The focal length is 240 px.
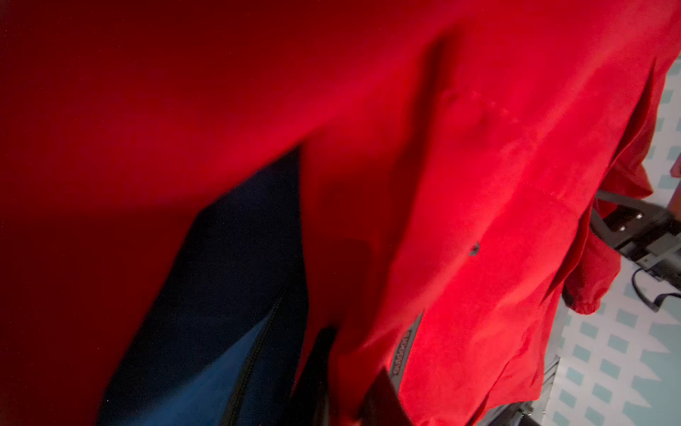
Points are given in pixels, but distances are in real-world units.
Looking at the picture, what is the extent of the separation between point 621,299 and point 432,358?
0.738m

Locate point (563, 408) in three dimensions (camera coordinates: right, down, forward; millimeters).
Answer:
(575, 496, 622)

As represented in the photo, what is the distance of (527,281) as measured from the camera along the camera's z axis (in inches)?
5.92

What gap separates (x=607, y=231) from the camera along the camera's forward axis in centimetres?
32.9

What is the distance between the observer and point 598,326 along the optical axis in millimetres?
586

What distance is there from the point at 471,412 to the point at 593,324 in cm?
65.9

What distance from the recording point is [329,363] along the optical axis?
0.240ft

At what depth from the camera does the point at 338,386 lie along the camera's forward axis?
0.070 m

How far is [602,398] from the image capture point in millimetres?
572

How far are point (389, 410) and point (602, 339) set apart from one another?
0.847 meters

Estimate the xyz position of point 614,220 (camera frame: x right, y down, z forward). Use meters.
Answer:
(0.380, 0.019, 0.334)

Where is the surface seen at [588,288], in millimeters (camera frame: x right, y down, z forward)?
(443, 138, 430)

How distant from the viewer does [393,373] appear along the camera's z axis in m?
0.114

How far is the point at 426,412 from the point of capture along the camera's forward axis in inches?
6.25

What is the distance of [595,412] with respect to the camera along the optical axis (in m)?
0.579
